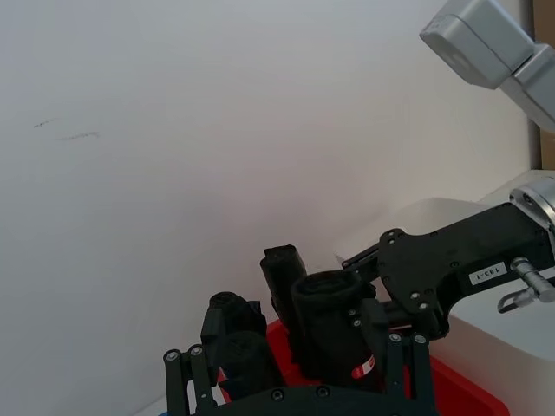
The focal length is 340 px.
farther target (point (230, 254), point (427, 253)): point (230, 254)
point (92, 154) vs point (453, 196) closest: point (92, 154)
foreground pick, point (329, 180) vs point (143, 322): point (143, 322)
lens-to-point (293, 338) distance: 39 cm
